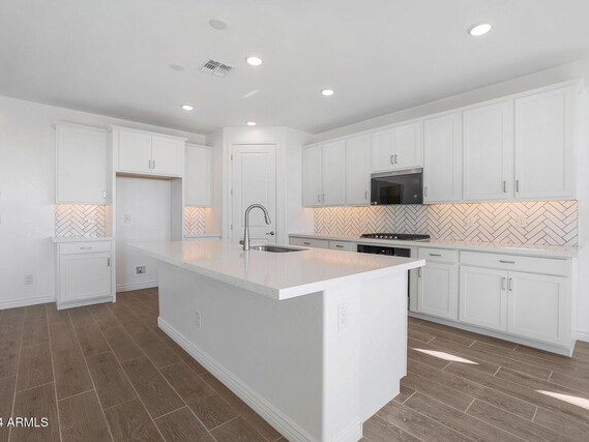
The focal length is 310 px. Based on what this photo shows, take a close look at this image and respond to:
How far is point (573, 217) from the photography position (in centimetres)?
281

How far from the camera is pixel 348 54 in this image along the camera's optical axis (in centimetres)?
275

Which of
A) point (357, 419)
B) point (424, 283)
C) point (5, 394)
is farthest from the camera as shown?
point (424, 283)

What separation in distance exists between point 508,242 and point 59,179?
5.36 meters

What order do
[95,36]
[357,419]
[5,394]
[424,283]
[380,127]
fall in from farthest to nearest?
[380,127]
[424,283]
[95,36]
[5,394]
[357,419]

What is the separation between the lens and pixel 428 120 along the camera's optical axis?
3551 millimetres

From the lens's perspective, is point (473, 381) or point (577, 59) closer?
point (473, 381)

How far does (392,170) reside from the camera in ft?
12.8

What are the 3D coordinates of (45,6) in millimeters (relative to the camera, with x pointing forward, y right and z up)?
(2192, -1703, 1467)

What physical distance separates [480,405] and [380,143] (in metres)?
3.07

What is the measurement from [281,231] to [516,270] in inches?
125

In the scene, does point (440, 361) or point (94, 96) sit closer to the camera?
point (440, 361)

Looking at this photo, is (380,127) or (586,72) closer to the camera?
(586,72)

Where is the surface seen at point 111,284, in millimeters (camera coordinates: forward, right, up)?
(4228, -2429, -838)

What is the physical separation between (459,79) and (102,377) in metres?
4.10

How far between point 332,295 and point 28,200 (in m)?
4.41

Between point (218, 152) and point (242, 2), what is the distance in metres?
3.19

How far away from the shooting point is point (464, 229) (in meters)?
3.56

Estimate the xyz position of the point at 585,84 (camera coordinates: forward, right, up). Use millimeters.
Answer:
(2756, 2669, 1254)

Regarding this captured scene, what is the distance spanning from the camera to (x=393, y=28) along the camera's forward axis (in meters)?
2.34

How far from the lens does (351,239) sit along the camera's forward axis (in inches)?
155

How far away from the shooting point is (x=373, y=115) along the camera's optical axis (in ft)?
14.5

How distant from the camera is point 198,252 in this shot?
241cm
